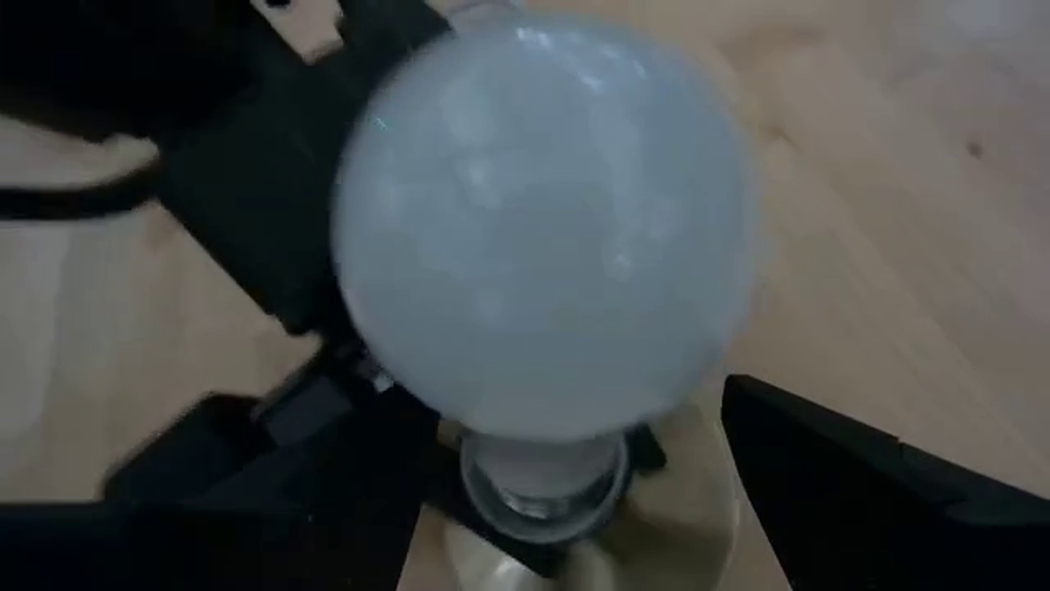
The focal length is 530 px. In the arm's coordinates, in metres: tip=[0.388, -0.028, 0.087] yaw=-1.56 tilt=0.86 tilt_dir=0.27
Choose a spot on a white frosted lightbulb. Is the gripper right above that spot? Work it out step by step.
White frosted lightbulb: at (542, 230)
Spot straight below the gripper: (618, 441)
Error right in the image ≈ 0.007 m (measured parallel to the ground, though from here the point appears left of the landing spot)
Error up in the image ≈ 0.005 m
Image right, in the arm's axes = (cos(yaw), sin(yaw)) = (cos(-1.56), sin(-1.56)) = (0.011, -1.000)
Image up, in the arm's axes = (-sin(yaw), cos(yaw)) = (1.000, 0.011)
Move = error right * image right + error up * image up = 0.007 * (0.011, -1.000) + 0.005 * (1.000, 0.011) = (0.005, -0.007) m
Target = tip + move = (0.388, -0.028) + (0.005, -0.007) = (0.393, -0.035) m
Distance to move = sqrt(0.005^2 + (-0.007)^2) = 0.009 m
Lined up (within 0.02 m)? 0.009 < 0.02, so yes
